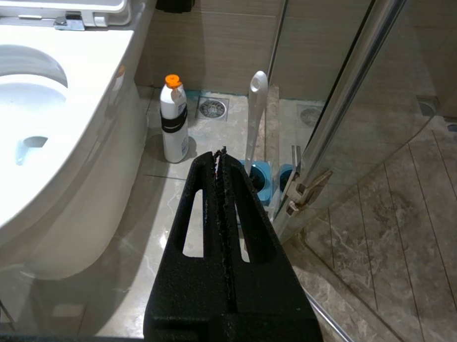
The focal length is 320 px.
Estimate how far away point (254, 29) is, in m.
0.871
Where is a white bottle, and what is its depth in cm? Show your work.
Position in the image: (174, 118)
Opposite edges: (161, 119), (187, 117)
Size in pixels = √((187 - 161)² + (119 - 117)²) = 26 px
Physical size ≈ 6.6 cm
Distance from the camera = focal length × physical size / size in pixels = 320 × 6.6 / 26 = 81.2 cm
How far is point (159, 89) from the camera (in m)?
1.093
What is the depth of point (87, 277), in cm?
74.5
